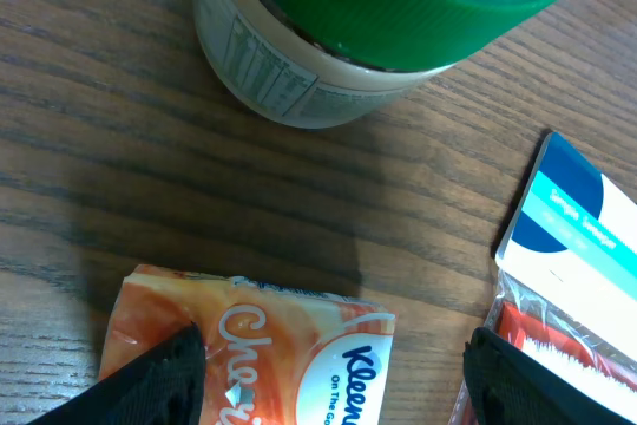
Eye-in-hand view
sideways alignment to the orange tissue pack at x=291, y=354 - 10 millimetres left
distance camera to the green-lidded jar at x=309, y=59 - 73 millimetres
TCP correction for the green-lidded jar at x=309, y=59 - 4 millimetres left and 66 millimetres up
